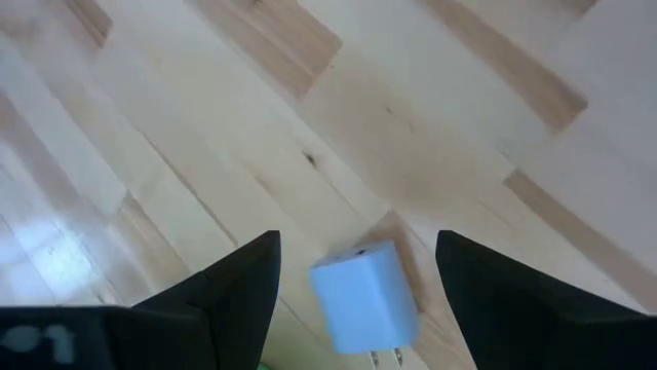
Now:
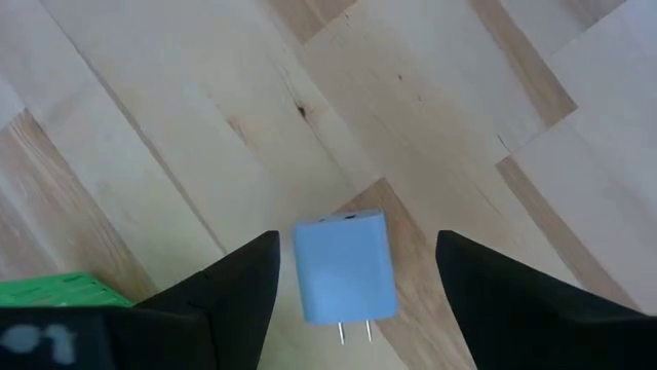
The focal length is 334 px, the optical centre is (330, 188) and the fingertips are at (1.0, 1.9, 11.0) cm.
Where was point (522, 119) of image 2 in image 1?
[523, 129]
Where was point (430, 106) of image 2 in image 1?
[423, 133]
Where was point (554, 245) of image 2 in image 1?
[584, 252]
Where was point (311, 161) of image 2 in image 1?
[326, 203]
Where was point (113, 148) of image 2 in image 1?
[183, 213]
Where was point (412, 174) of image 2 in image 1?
[418, 202]
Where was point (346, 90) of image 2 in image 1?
[343, 134]
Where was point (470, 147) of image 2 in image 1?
[472, 167]
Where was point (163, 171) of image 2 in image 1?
[219, 227]
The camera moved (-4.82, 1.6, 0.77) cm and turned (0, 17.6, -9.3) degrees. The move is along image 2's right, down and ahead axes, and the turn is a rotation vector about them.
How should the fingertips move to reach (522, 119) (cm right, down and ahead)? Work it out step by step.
Match in image 1: (523, 129)
Lens distortion: small
Without the rotation = (523, 129) rotated by (0, -17.6, 9.3) degrees = (410, 156)
Shift in x = 410 − 522 = -112 px
Pixels from centre = 410 − 330 = 80 px
Depth = (focal length × move right − pixels from centre × move ahead) / shift = (334 × (-4.82) − 80 × 0.77) / (-112) = (-1609.88 − 61.6) / (-112) = -1671.48 / (-112) = 14.9 cm
Right of the camera = (x − centre x) × depth / focal length = (522 − 330) × 14.9 / 334 = 8.6 cm
Down from the camera = (y − centre y) × depth / focal length = (119 − 188) × 14.9 / 334 = -3.1 cm
Offset = (right, down, depth) − fingertips = (8.6, -3.1, 14.9) − (1.0, 1.9, 11.0) = (7.6, -5.0, 3.9) cm
Between the fingers? no
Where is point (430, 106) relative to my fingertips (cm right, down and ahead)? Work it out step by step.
Match in image 1: (423, 133)
Lens distortion: small
Without the rotation = (423, 133) rotated by (0, -17.6, 9.3) degrees = (326, 142)
Shift in x = 326 − 430 = -104 px
Pixels from centre = 326 − 330 = -4 px
Depth = (focal length × move right − pixels from centre × move ahead) / shift = (334 × (-4.82) − (-4) × 0.77) / (-104) = (-1609.88 − (-3.08)) / (-104) = -1606.8 / (-104) = 15.4 cm
Right of the camera = (x − centre x) × depth / focal length = (430 − 330) × 15.4 / 334 = 4.6 cm
Down from the camera = (y − centre y) × depth / focal length = (106 − 188) × 15.4 / 334 = -3.8 cm
Offset = (right, down, depth) − fingertips = (4.6, -3.8, 15.4) − (1.0, 1.9, 11.0) = (3.6, -5.7, 4.4) cm
Between the fingers? no
